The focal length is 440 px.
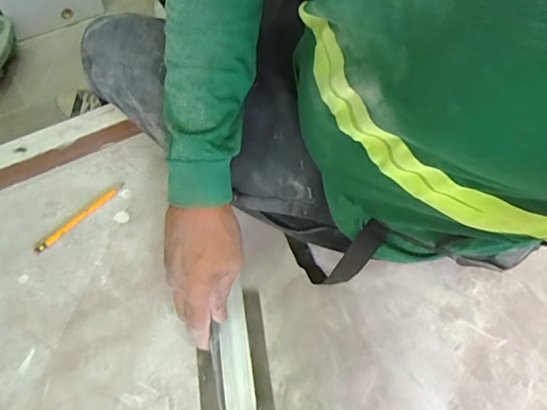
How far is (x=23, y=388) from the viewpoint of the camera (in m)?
0.465

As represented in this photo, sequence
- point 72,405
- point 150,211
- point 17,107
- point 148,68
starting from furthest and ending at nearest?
point 17,107
point 150,211
point 148,68
point 72,405

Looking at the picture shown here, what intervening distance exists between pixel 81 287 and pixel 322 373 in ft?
1.000

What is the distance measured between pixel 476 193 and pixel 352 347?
31.0cm

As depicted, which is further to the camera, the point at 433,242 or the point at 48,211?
the point at 48,211

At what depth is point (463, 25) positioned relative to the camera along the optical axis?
18.6 cm

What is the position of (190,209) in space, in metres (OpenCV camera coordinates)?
(-0.081, 0.004, 0.422)

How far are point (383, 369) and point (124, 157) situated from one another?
0.437 m

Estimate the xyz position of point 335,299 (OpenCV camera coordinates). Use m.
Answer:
(0.076, 0.117, 0.554)

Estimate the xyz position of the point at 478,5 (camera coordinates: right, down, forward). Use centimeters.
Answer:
(7.9, -7.7, 17.5)

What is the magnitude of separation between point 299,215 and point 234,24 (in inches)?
7.91

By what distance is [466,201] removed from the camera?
0.286 m

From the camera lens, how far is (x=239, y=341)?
1.622 ft

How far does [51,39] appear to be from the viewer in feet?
3.872

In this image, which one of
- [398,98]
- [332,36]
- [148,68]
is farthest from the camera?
[148,68]

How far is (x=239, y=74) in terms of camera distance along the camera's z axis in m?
0.419

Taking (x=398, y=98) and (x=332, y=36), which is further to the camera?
(x=332, y=36)

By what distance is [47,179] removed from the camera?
58.2 centimetres

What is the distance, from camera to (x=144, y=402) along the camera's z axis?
1.553 feet

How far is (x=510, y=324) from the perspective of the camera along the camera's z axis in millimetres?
562

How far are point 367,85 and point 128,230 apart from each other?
0.387 m

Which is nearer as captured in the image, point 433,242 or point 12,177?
point 433,242

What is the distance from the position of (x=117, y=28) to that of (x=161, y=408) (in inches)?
17.81
